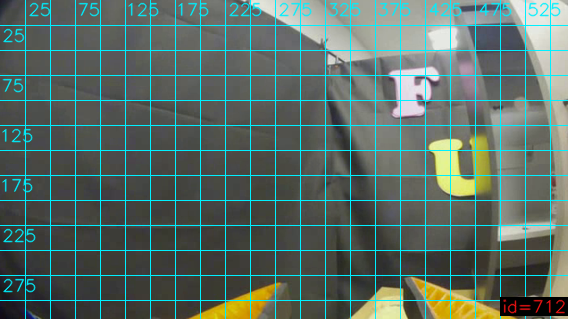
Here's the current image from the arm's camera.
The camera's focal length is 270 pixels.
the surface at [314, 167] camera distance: 127.4 cm
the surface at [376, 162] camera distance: 125.4 cm
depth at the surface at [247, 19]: 111.7 cm
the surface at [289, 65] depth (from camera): 129.8 cm
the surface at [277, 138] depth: 113.5 cm
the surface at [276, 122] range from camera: 115.0 cm
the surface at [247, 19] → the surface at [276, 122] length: 62.0 cm
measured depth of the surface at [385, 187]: 117.3 cm
